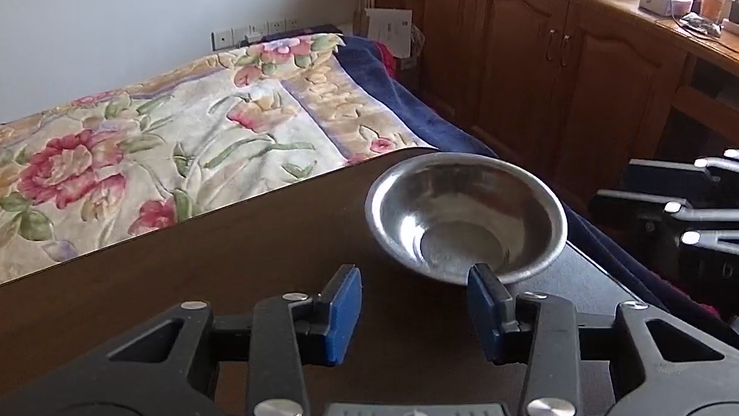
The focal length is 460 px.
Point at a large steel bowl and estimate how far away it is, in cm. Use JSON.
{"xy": [442, 213], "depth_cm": 34.3}
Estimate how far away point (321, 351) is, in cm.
9.7
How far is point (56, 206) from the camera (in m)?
0.669
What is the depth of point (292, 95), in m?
1.055
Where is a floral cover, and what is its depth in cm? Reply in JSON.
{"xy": [39, 190], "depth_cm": 69.4}
